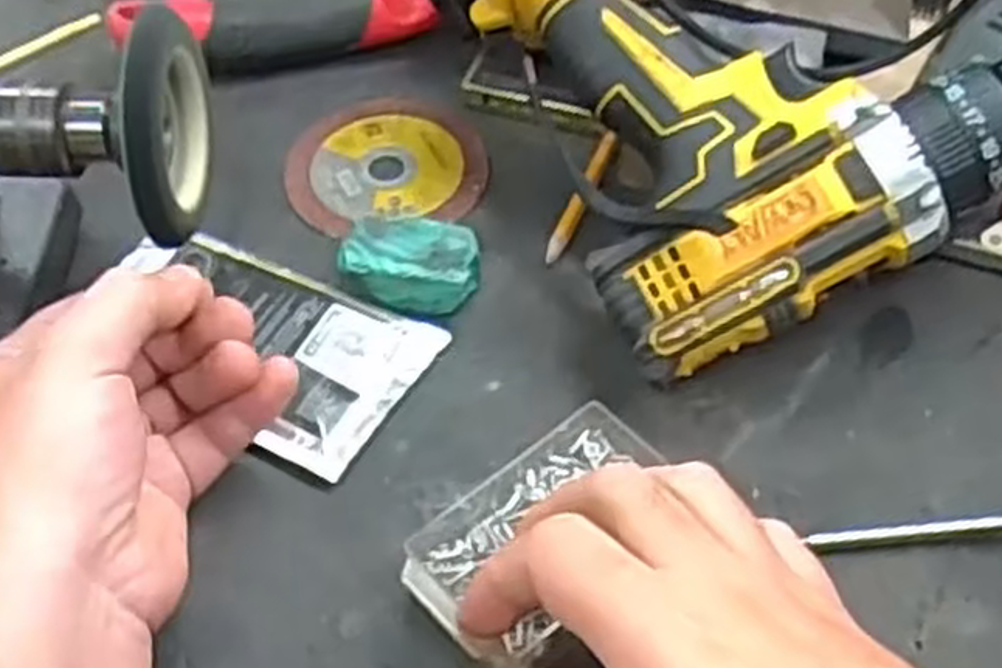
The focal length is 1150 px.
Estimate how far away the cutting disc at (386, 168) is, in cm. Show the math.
Opposite edges: (283, 181), (485, 150)
Actual span ≈ 9.2 cm
Span in pixels = √((485 - 283)² + (181 - 150)²) = 204 px
Depth = focal length × actual span / span in pixels = 1150 × 9.2 / 204 = 51.9 cm
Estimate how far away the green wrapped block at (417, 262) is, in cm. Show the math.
Opposite edges: (336, 267), (481, 267)
Actual span ≈ 5.9 cm
Span in pixels = 481 - 336 = 145 px
Depth = focal length × actual span / span in pixels = 1150 × 5.9 / 145 = 46.8 cm
